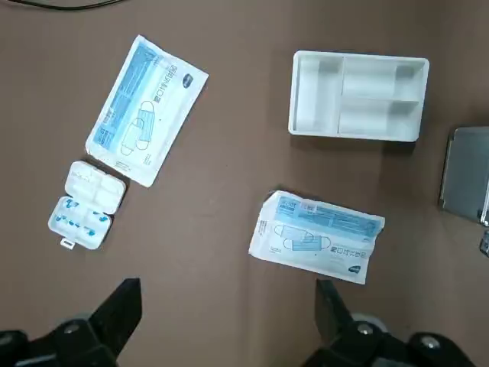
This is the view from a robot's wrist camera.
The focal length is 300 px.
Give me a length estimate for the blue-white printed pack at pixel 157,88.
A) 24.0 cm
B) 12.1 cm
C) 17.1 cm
A
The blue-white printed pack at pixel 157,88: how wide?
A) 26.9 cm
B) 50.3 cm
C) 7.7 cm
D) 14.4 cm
D
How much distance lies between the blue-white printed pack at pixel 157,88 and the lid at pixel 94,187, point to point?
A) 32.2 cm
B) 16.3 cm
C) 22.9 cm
C
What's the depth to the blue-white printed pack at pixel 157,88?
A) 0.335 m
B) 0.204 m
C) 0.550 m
C
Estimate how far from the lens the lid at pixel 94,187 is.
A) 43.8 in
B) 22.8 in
B
